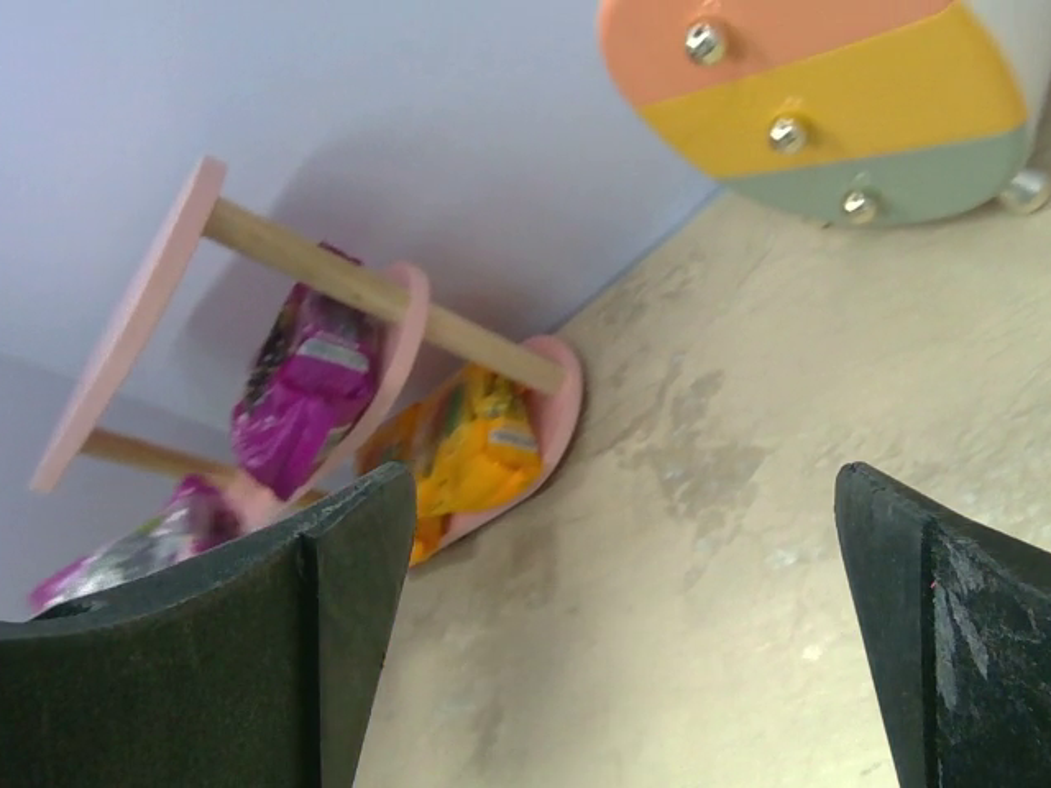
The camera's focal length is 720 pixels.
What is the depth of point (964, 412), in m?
0.407
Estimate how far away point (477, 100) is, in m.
0.596
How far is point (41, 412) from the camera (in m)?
0.780
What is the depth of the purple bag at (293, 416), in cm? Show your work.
True size ~ 15.3 cm
Endpoints: (259, 482), (350, 308)
Size in the image = sqrt((350 - 259)**2 + (482 - 308)**2) = 196 px
Depth = focal length * true size / size in the image = 720 * 15.3 / 196 = 56.2 cm
